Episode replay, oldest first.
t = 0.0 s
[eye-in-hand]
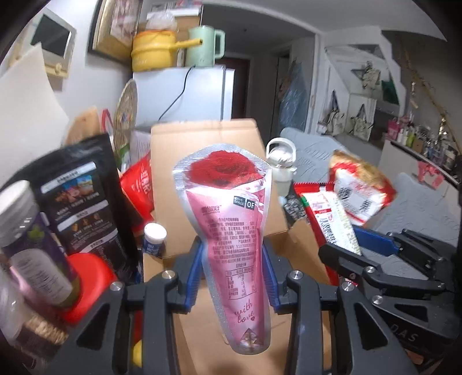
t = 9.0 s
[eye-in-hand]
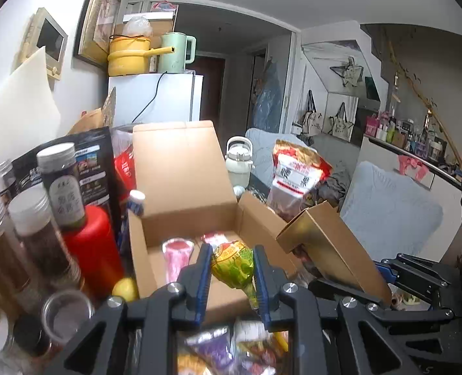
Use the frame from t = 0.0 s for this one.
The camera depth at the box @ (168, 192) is 0.282 m.
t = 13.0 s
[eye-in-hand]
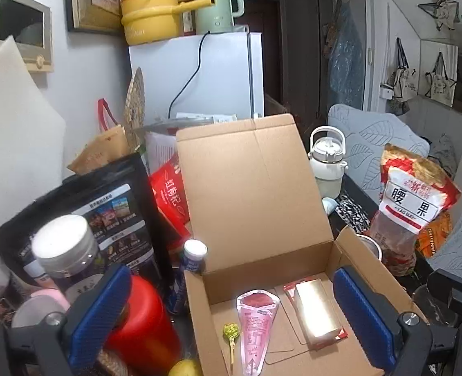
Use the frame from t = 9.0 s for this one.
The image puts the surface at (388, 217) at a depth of 0.593 m.
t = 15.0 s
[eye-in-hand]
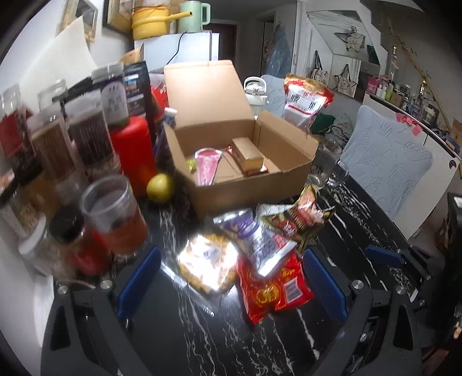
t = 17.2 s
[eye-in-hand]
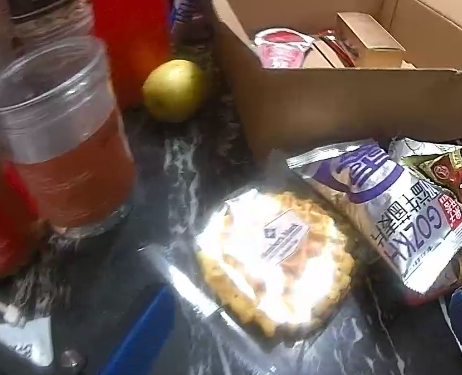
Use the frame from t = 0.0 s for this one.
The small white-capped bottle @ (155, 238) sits 0.225 m from the camera.
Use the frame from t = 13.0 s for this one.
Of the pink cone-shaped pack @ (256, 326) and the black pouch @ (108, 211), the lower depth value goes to the black pouch.
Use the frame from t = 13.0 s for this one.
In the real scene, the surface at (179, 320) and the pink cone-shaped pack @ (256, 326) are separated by 0.131 m, point to point.
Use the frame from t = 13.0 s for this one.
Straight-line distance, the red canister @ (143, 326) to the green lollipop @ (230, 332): 0.160 m.
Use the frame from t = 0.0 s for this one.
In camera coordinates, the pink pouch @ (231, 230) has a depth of 0.101 m.
